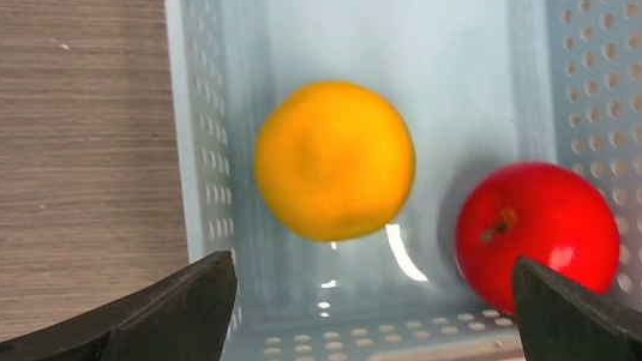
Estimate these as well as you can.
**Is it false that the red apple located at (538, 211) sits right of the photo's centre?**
No

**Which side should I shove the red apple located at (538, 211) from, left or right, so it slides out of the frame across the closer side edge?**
Left

